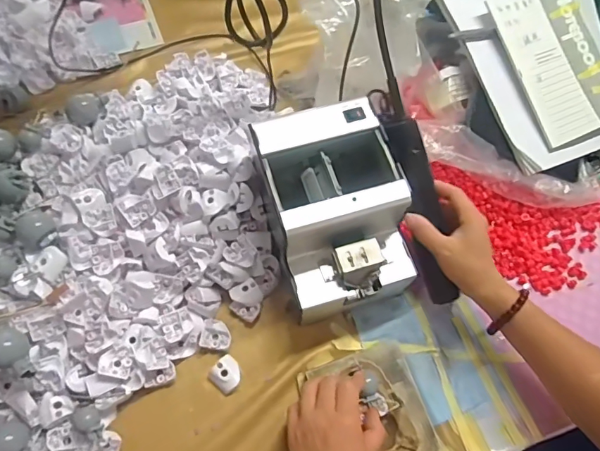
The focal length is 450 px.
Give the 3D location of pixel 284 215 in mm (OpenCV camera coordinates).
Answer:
(-14, -9, 407)

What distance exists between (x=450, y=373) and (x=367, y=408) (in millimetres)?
116

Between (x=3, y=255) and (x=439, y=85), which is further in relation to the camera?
(x=439, y=85)

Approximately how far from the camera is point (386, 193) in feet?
1.384

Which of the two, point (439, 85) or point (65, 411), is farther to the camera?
point (439, 85)

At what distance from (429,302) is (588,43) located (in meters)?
0.448

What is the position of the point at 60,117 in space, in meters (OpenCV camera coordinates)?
(-0.314, -0.142, 0.596)

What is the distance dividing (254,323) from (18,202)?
29.6 cm

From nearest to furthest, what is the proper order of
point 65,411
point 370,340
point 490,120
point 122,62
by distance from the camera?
point 65,411 < point 370,340 < point 490,120 < point 122,62

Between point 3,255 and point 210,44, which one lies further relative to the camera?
point 210,44

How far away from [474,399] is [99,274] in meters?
0.426

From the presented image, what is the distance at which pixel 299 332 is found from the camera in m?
0.515

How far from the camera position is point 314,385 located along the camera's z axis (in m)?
0.435

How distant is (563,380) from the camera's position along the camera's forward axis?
43.9cm

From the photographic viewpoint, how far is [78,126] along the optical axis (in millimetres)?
583

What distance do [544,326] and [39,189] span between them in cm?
54.7

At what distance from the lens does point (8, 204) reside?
0.510 metres

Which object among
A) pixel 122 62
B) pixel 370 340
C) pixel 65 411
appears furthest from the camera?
pixel 122 62

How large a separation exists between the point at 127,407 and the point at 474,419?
0.370 meters

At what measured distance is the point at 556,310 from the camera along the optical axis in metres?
0.550

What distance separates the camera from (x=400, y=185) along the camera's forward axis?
0.425m

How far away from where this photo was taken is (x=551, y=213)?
0.595 metres

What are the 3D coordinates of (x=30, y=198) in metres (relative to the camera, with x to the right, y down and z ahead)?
(-0.303, -0.031, 0.512)
